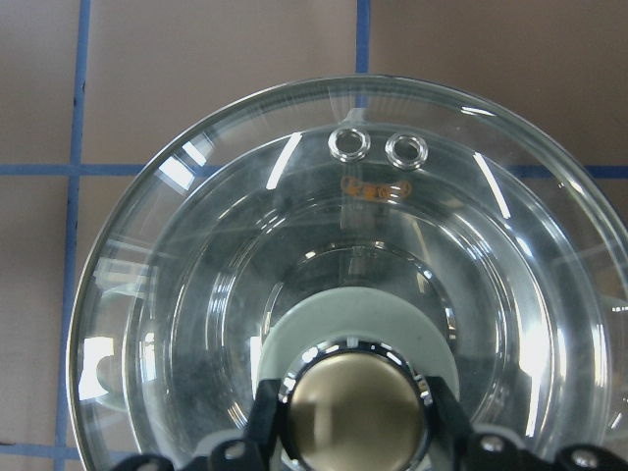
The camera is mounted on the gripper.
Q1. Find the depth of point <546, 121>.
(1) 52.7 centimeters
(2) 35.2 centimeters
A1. (2) 35.2 centimeters

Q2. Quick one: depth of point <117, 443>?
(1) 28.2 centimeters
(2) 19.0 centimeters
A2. (2) 19.0 centimeters

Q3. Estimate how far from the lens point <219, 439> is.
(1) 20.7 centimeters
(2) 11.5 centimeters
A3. (2) 11.5 centimeters

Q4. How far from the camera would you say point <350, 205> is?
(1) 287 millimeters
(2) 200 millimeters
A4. (2) 200 millimeters

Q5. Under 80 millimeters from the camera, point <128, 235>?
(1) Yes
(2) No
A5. (2) No

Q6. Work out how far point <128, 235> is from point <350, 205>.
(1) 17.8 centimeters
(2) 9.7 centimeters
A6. (2) 9.7 centimeters

